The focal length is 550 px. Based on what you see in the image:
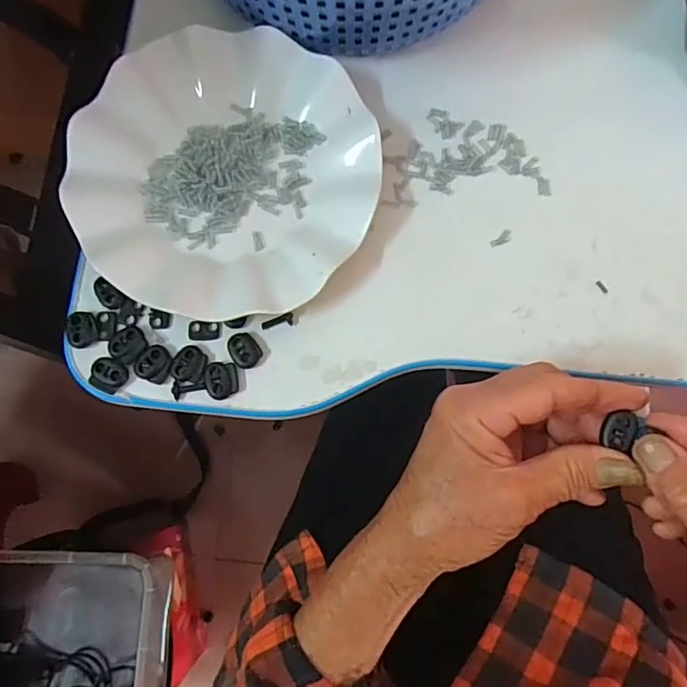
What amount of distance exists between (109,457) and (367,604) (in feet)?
3.042

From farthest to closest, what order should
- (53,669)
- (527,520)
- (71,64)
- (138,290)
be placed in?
(53,669) → (71,64) → (138,290) → (527,520)

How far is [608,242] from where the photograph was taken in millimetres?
334

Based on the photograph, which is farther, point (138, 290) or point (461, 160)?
point (461, 160)

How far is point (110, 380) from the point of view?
1.032 ft

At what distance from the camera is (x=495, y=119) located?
0.351 metres

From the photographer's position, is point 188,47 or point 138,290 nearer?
point 138,290

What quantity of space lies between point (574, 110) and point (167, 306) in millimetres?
283

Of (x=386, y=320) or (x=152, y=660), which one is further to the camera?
(x=152, y=660)

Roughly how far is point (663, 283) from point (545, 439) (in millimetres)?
127

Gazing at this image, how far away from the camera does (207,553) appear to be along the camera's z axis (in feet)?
2.985

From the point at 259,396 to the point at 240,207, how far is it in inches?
4.57

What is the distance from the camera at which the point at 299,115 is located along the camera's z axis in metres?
0.345

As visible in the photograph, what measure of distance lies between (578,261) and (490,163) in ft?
0.268

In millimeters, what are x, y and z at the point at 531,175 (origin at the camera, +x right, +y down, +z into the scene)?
(118, -105, 344)

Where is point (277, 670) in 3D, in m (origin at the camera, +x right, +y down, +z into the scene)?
(-0.033, 0.163, 0.273)

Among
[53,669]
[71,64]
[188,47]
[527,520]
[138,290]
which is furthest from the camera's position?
[53,669]

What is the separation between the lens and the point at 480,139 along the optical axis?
0.348 metres

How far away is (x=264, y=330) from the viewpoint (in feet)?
1.061

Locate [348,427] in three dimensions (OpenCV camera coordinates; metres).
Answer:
(0.005, 0.076, 0.497)

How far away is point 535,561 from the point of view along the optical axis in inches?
15.63

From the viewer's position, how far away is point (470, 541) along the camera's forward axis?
24.3cm
